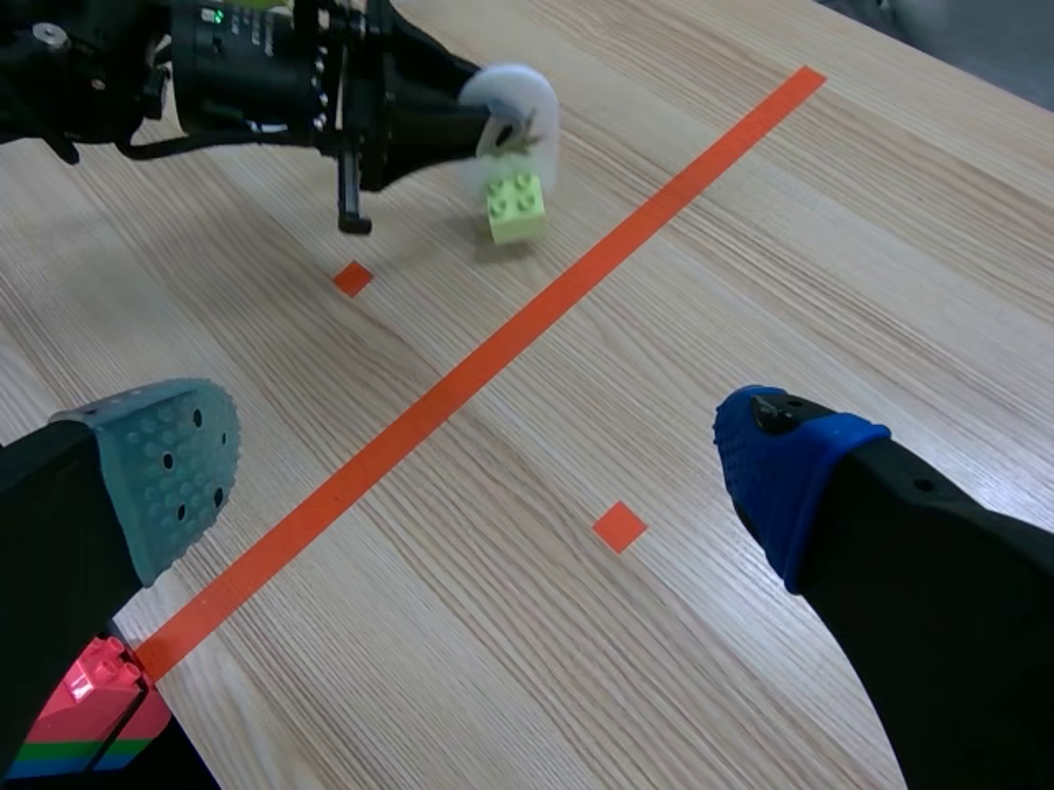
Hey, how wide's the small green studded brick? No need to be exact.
3cm
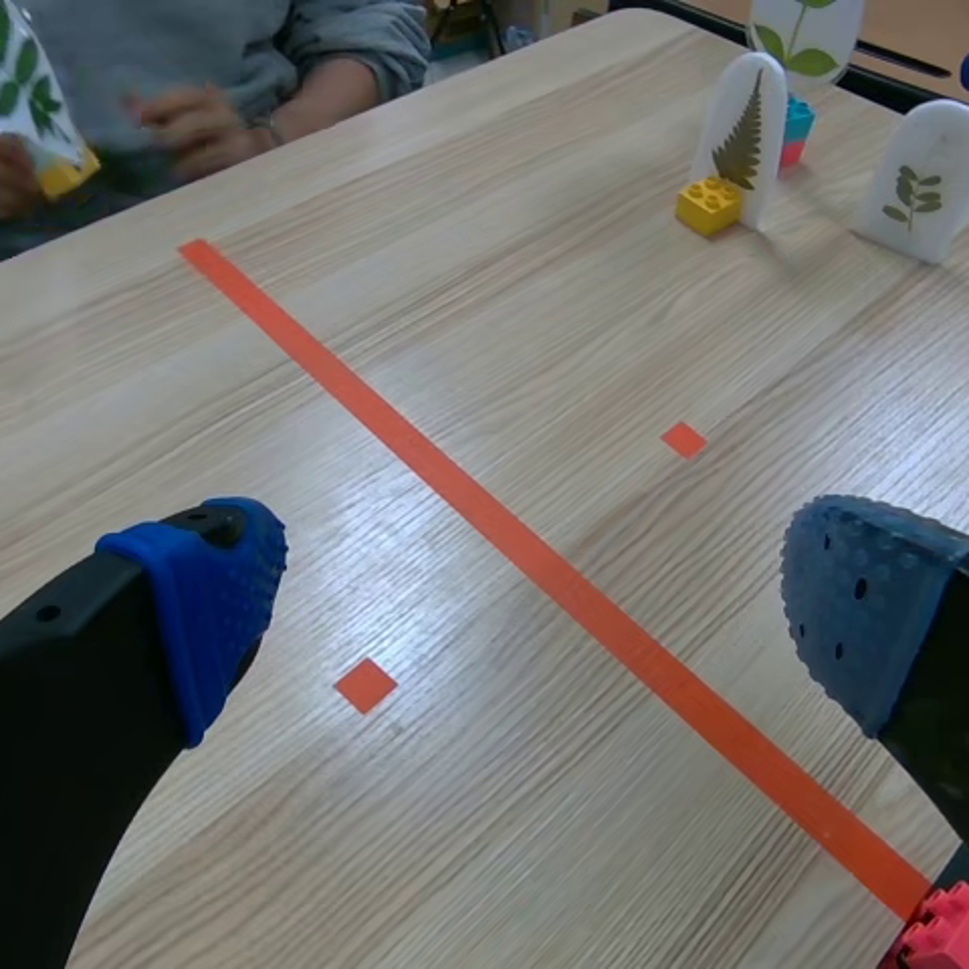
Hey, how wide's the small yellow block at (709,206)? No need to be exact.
4cm
